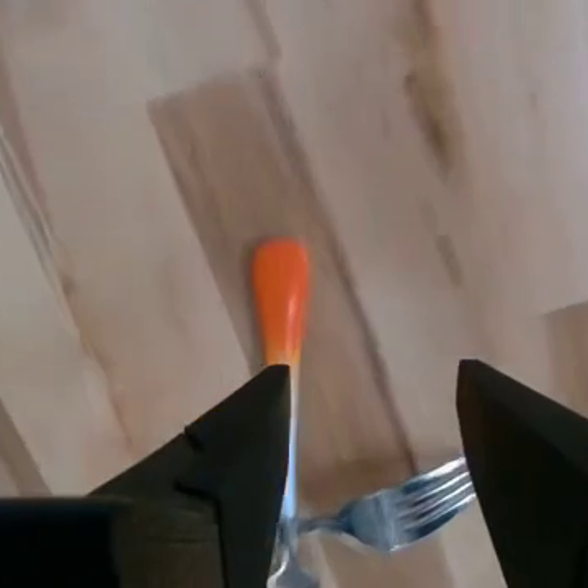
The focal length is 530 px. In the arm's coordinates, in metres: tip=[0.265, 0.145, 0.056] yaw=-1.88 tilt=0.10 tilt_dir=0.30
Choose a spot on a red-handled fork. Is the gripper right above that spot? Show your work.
Red-handled fork: pixel (280, 302)
Spot straight below the gripper: (369, 301)
Error right in the image: about -0.027 m
Error up in the image: about 0.000 m
Image right, in the arm's axes = (cos(yaw), sin(yaw)) = (cos(-1.88), sin(-1.88)) = (-0.304, -0.953)
Image up, in the arm's axes = (-sin(yaw), cos(yaw)) = (0.953, -0.304)
Move = error right * image right + error up * image up = -0.027 * (-0.304, -0.953) + 0.000 * (0.953, -0.304) = (0.008, 0.026) m
Goal = tip + move = (0.265, 0.145) + (0.008, 0.026) = (0.273, 0.171) m
Distance to move = sqrt(0.008^2 + 0.026^2) = 0.027 m
Lined up (within 0.02 m)? 0.027 >= 0.02, so no
